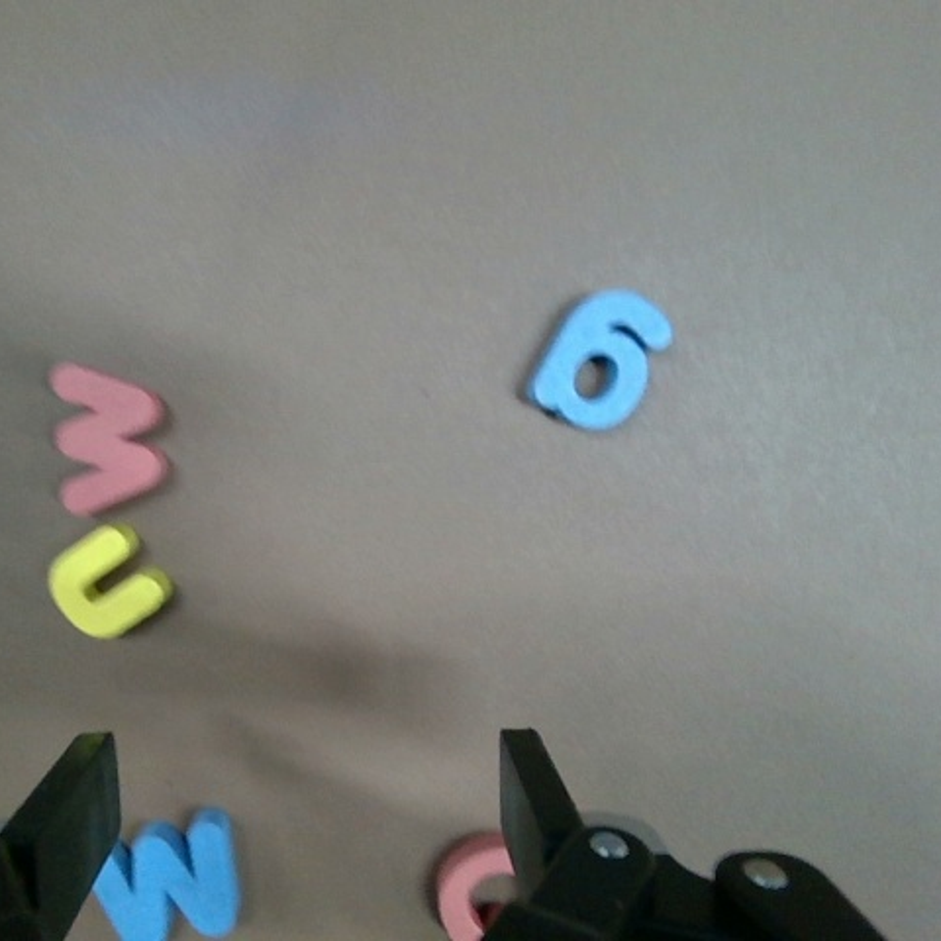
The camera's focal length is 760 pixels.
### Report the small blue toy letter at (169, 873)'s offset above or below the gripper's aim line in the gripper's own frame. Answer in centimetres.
The TCP, moving up or down in gripper coordinates to center on the small blue toy letter at (169, 873), needs to go 4.7 centimetres down.

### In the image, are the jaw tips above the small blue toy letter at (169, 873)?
Yes.

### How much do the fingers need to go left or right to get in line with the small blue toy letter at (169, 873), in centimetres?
Measured sideways from the fingers, the position of the small blue toy letter at (169, 873) is 3.8 centimetres to the left.

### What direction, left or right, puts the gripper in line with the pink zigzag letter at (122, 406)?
Relative to the end effector, the pink zigzag letter at (122, 406) falls on the left.

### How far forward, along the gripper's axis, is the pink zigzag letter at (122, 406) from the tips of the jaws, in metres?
Looking down the gripper's axis, the fingertips are behind the pink zigzag letter at (122, 406) by 0.027 metres.

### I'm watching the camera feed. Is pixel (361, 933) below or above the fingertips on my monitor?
In the frame, pixel (361, 933) is below the fingertips.

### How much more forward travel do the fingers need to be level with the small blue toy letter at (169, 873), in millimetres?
The small blue toy letter at (169, 873) lies ahead of the gripper tips, along the gripper axis, by 26 millimetres.

